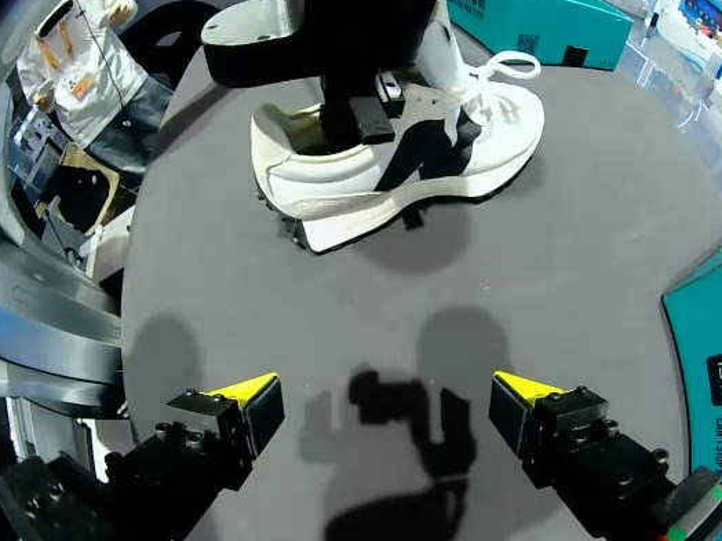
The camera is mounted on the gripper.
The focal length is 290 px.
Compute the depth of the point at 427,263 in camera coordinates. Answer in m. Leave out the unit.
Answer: 0.242
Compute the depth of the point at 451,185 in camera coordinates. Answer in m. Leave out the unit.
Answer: 0.238
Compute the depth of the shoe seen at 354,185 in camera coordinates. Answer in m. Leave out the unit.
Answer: 0.204
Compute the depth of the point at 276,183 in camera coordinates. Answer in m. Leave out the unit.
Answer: 0.197
